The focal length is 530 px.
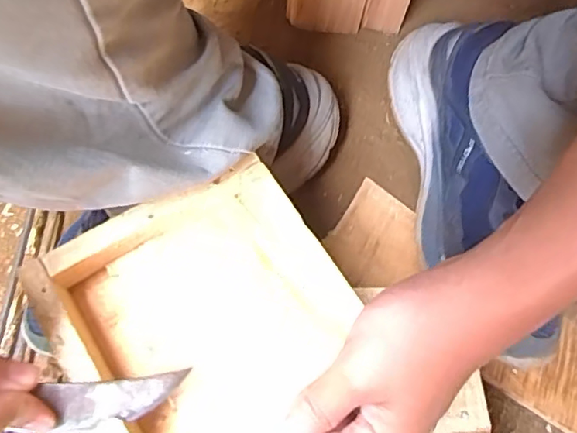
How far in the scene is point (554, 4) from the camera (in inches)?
22.84

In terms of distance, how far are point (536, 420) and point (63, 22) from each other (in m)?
0.43

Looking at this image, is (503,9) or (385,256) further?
(503,9)

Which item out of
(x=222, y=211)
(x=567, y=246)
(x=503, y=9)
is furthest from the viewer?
(x=503, y=9)

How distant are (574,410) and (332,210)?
240 millimetres

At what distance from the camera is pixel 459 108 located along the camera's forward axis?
41.2 cm

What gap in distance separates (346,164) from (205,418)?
246 millimetres

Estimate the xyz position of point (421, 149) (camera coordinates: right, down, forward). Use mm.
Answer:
(115, -58, 462)

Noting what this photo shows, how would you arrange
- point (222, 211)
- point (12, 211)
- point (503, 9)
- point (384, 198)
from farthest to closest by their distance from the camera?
point (503, 9) > point (12, 211) > point (384, 198) > point (222, 211)

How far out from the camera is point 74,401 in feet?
0.87

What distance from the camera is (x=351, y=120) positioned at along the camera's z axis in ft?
1.56

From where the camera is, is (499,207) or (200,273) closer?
(200,273)

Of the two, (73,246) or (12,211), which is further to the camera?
(12,211)

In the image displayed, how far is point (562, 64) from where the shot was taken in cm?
36.7

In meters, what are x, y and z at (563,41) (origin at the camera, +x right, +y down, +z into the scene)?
(0.193, -0.124, 0.373)

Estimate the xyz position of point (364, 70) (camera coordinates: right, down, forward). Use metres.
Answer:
(0.070, -0.136, 0.490)

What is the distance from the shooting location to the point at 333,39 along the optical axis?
50.2 cm

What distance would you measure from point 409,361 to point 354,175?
249 mm

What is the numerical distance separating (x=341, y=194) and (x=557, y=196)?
24.4 cm

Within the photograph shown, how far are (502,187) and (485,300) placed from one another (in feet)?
0.65

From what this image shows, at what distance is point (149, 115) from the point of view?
0.28 meters

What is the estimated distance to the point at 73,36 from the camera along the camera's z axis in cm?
18.2

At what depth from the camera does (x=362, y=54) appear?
1.630ft
